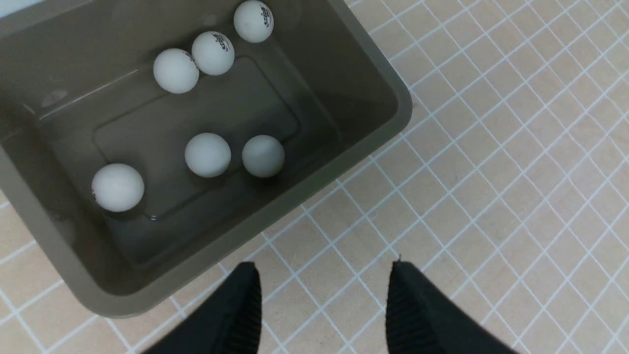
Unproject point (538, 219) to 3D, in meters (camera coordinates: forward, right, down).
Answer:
(0.507, 0.253, 0.041)

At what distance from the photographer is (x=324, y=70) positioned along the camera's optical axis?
44.7 cm

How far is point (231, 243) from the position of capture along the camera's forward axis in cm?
31.8

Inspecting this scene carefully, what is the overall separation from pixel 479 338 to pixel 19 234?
39.4cm

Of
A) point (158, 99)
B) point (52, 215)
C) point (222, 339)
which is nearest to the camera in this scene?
point (222, 339)

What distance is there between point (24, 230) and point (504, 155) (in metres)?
0.49

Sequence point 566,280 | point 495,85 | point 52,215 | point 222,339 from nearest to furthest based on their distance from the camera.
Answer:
point 222,339, point 52,215, point 566,280, point 495,85

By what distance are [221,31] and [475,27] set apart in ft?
1.05

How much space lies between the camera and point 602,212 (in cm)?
53.5

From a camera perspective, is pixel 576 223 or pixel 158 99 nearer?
pixel 158 99

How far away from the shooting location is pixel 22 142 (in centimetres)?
33.8

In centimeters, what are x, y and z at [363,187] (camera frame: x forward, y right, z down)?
(45.9, 4.9, 0.4)

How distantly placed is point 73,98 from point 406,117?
0.977 feet

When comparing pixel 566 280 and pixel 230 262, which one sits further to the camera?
pixel 566 280

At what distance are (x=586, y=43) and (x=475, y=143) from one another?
256mm

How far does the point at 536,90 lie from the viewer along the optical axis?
562 mm

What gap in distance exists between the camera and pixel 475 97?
53.3 cm

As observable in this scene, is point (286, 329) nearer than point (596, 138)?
Yes

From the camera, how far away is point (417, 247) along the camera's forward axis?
45.7 centimetres

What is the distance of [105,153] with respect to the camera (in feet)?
1.32

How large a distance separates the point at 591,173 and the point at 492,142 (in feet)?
0.46

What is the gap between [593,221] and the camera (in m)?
0.53

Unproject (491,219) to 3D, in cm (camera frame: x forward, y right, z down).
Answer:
(49.0, 19.3, 4.0)
